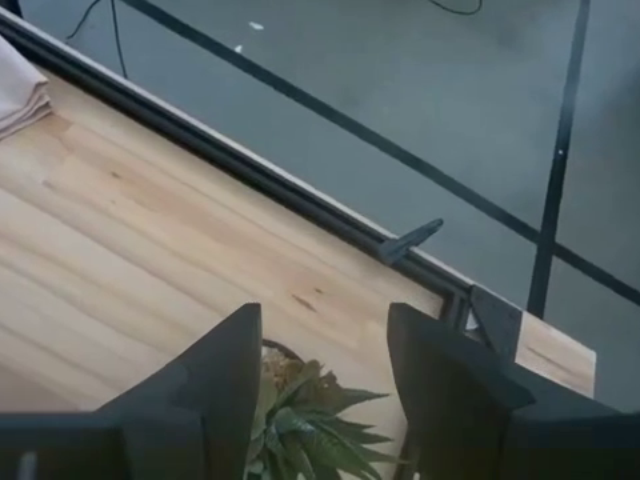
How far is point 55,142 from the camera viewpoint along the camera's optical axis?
390mm

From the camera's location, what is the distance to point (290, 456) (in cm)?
26.0

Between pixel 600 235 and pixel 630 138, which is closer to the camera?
pixel 600 235

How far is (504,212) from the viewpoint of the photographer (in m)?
1.822

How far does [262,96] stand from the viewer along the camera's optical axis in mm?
1644

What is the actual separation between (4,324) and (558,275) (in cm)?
188.5

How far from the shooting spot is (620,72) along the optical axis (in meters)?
2.660

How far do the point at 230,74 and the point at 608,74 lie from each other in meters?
2.264

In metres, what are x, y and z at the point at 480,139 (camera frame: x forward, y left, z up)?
(1.970, -0.711, 0.448)

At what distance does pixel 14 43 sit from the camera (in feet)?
1.331

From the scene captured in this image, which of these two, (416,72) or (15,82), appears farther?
(416,72)

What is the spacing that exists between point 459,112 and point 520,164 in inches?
14.14

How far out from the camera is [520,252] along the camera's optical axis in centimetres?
175.6

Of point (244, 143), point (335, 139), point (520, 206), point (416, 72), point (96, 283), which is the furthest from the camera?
point (416, 72)

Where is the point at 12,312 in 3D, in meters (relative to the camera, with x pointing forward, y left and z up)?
(0.318, 0.240, -0.057)

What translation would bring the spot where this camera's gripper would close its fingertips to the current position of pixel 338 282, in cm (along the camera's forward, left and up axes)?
(32.0, -1.4, -2.2)

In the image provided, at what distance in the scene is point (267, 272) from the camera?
16.05 inches

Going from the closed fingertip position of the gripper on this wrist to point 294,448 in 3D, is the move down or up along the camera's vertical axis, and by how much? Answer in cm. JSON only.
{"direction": "down", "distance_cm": 10.7}

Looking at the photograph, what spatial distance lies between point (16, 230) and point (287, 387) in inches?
10.38

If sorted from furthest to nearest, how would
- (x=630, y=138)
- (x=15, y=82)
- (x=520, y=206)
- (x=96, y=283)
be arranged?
(x=630, y=138)
(x=520, y=206)
(x=15, y=82)
(x=96, y=283)

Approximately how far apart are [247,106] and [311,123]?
0.252 meters

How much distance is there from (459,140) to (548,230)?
529 mm

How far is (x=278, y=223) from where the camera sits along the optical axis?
43.4 cm

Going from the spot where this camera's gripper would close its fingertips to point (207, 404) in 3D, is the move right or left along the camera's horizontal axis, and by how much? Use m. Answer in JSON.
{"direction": "left", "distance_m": 0.018}

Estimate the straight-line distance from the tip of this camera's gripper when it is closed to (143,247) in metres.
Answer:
0.312

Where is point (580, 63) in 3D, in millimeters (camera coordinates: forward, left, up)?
(2561, -1488, 1012)
